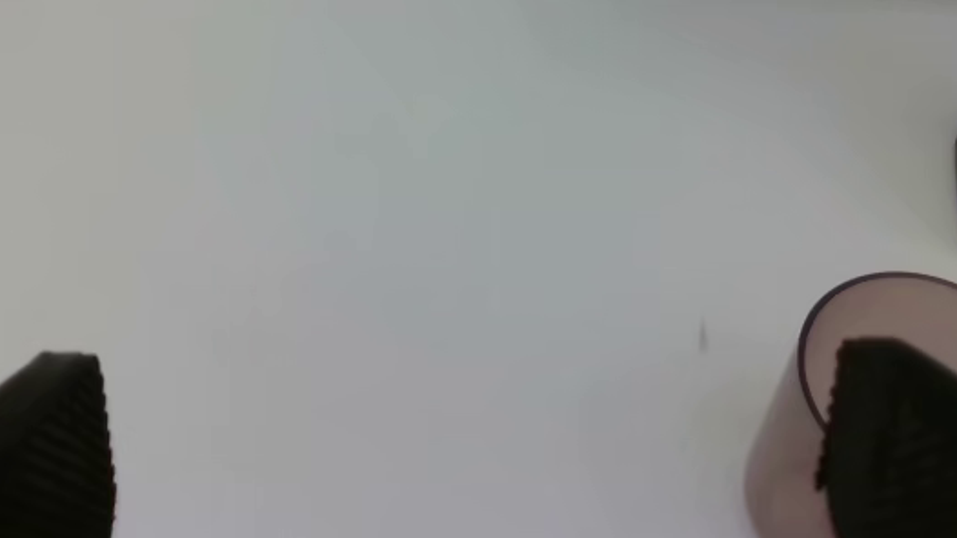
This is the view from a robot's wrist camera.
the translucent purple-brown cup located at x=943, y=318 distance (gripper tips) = 0.245 meters
